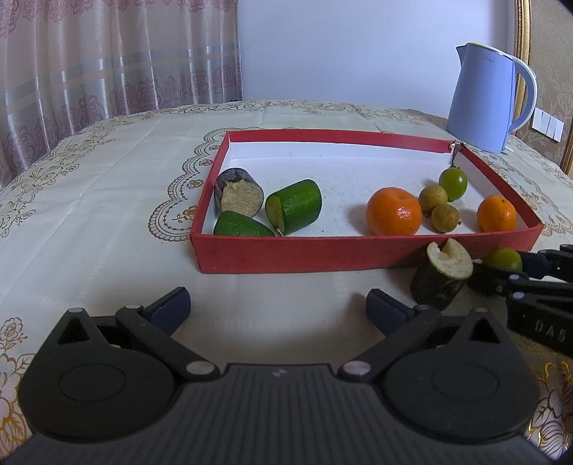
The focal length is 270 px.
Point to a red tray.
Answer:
(286, 250)

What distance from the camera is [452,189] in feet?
0.77

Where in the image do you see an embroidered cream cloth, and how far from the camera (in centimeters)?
[107,185], 26.7 centimeters

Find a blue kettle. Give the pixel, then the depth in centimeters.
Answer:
[483, 103], 38.1 centimeters

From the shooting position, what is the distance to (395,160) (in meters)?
0.31

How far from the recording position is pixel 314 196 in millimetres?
189

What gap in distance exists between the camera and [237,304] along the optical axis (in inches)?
5.90

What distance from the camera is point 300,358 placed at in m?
0.12

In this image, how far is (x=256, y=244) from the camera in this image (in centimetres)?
15.0

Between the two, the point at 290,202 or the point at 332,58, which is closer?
the point at 290,202

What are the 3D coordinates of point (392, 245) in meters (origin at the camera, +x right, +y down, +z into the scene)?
(0.069, 0.011, 0.153)

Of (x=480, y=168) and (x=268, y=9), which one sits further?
(x=268, y=9)

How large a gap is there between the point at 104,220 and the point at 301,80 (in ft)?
3.66

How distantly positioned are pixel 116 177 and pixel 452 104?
64.5 centimetres

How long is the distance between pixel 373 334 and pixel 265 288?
70 millimetres

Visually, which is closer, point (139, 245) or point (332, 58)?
point (139, 245)

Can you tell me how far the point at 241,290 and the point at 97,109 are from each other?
81.6 cm

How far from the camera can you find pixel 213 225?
0.656 ft

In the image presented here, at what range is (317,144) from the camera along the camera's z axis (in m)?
0.30

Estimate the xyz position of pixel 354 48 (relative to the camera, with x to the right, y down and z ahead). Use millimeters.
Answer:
(312, -749, 903)

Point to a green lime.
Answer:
[506,258]
